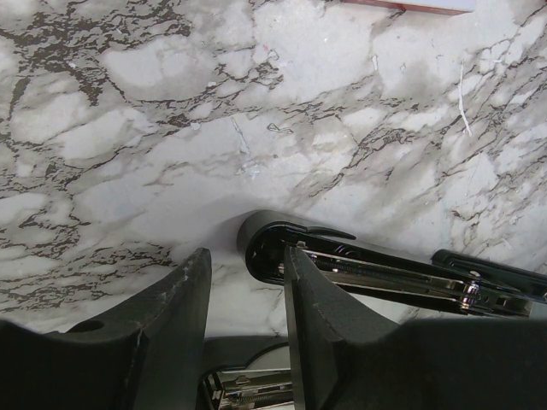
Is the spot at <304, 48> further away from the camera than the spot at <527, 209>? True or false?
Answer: false
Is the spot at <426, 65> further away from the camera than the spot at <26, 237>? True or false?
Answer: true
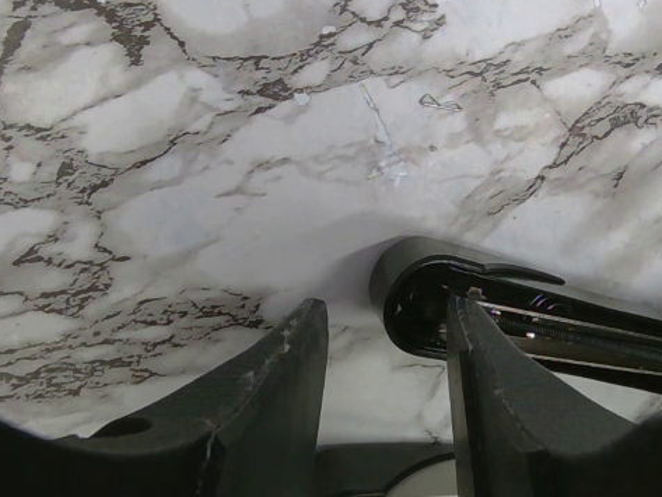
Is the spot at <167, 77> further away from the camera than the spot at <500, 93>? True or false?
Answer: false
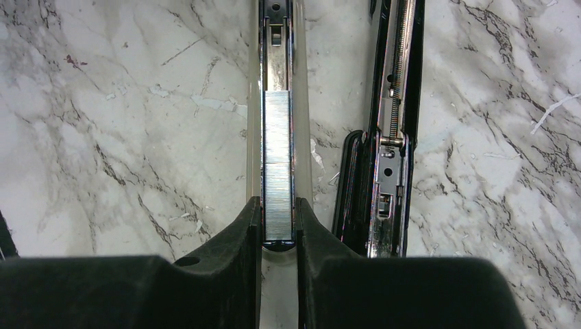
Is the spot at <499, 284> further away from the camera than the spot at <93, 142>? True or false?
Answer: false
